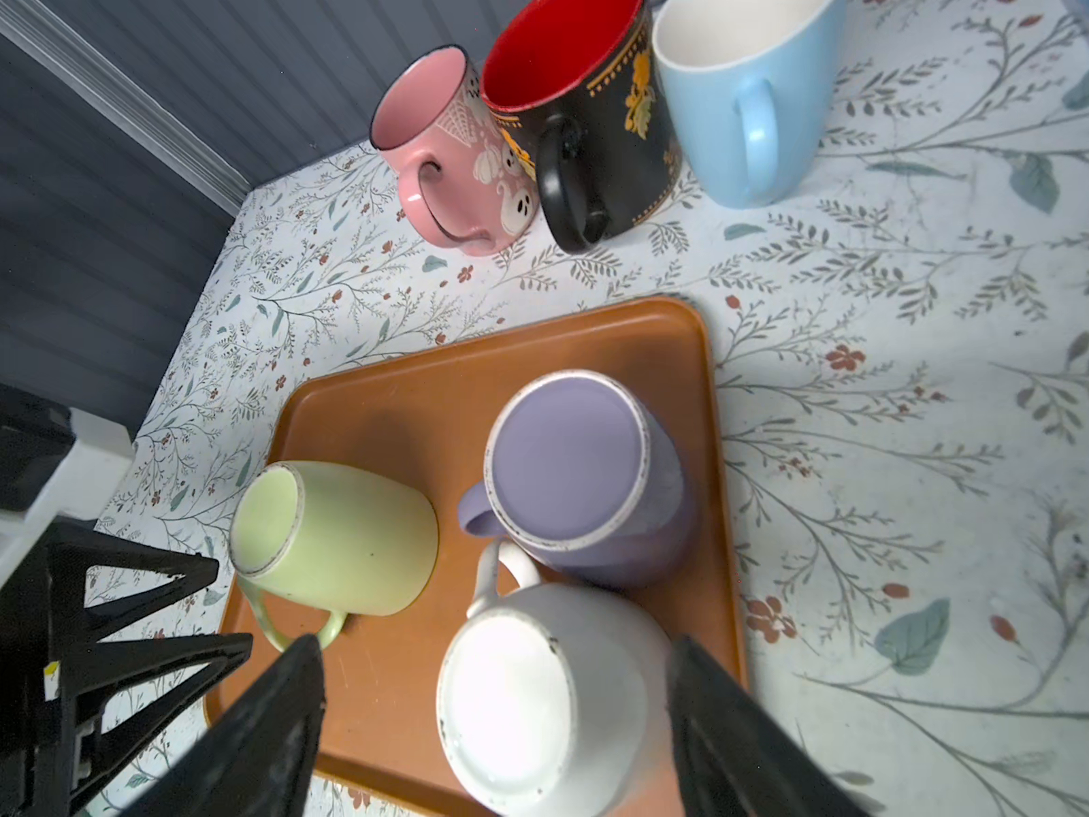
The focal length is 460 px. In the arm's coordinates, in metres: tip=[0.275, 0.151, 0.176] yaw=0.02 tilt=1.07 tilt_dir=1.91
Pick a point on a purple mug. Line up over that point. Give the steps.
Purple mug: at (584, 491)
Going straight down, the gripper lands at: (606, 665)
Offset right in the image ≈ -0.001 m
Offset up in the image ≈ 0.057 m
Image right, in the arm's axes = (cos(yaw), sin(yaw)) = (cos(0.02), sin(0.02)) = (1.000, 0.020)
Image up, in the arm's axes = (-sin(yaw), cos(yaw)) = (-0.020, 1.000)
Move = offset right × image right + offset up × image up = -0.001 × (1.000, 0.020) + 0.057 × (-0.020, 1.000) = (-0.002, 0.057) m
New position = tip + move = (0.275, 0.151) + (-0.002, 0.057) = (0.273, 0.208) m
Length of the move = √((-0.002)² + 0.057²) = 0.057 m
Lined up already (within 0.02 m)? 0.057 ≥ 0.02, so no
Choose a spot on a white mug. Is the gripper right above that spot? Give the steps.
White mug: at (552, 699)
Going straight down, the gripper lands at: (606, 665)
Offset right in the image ≈ -0.013 m
Offset up in the image ≈ -0.009 m
Image right, in the arm's axes = (cos(yaw), sin(yaw)) = (cos(0.02), sin(0.02)) = (1.000, 0.020)
Image up, in the arm's axes = (-sin(yaw), cos(yaw)) = (-0.020, 1.000)
Move = offset right × image right + offset up × image up = -0.013 × (1.000, 0.020) + (-0.009) × (-0.020, 1.000) = (-0.013, -0.009) m
New position = tip + move = (0.275, 0.151) + (-0.013, -0.009) = (0.262, 0.142) m
Length of the move = √((-0.013)² + (-0.009)²) = 0.016 m
Lined up (within 0.02 m)? 0.016 < 0.02, so yes
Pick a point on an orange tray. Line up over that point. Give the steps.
Orange tray: at (398, 418)
Going straight down, the gripper lands at: (606, 665)
Offset right in the image ≈ -0.175 m
Offset up in the image ≈ 0.170 m
Image right, in the arm's axes = (cos(yaw), sin(yaw)) = (cos(0.02), sin(0.02)) = (1.000, 0.020)
Image up, in the arm's axes = (-sin(yaw), cos(yaw)) = (-0.020, 1.000)
Move = offset right × image right + offset up × image up = -0.175 × (1.000, 0.020) + 0.170 × (-0.020, 1.000) = (-0.178, 0.167) m
New position = tip + move = (0.275, 0.151) + (-0.178, 0.167) = (0.097, 0.318) m
Length of the move = √((-0.178)² + 0.167²) = 0.244 m
Lined up already (within 0.02 m)? 0.244 ≥ 0.02, so no
